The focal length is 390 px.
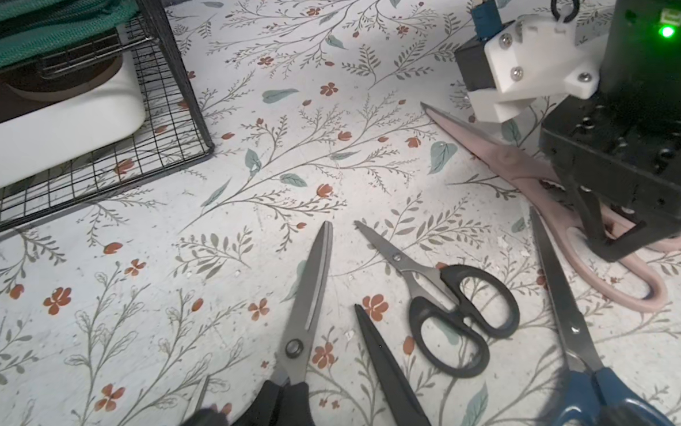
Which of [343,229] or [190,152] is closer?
[343,229]

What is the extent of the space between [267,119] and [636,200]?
0.917 feet

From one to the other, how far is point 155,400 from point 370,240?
0.460ft

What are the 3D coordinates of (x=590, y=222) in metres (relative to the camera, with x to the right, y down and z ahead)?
(0.136, 0.005, 0.190)

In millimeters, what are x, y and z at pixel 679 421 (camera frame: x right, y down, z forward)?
(160, 93, 159)

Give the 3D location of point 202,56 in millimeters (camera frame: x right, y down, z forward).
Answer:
(-133, -147, 414)

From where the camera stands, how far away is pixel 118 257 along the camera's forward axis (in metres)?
0.29

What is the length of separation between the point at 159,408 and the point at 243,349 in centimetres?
4.7

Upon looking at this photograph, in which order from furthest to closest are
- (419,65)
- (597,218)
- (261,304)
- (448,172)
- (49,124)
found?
(419,65)
(49,124)
(448,172)
(261,304)
(597,218)

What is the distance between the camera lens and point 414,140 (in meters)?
0.29

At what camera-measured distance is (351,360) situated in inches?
8.37

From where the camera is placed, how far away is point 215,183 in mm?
310

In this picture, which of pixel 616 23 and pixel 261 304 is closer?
pixel 616 23

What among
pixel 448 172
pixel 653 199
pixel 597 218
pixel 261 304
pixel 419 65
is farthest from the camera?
pixel 419 65

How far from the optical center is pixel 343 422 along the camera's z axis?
197 mm

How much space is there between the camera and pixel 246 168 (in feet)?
1.02

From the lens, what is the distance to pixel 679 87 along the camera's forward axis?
12.0 cm

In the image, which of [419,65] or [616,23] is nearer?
[616,23]

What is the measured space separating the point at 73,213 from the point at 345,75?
0.23 metres

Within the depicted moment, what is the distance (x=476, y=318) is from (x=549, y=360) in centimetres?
4.2

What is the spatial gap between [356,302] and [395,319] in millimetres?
24

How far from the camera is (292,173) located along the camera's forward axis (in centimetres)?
30.0

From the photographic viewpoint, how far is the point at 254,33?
425 millimetres
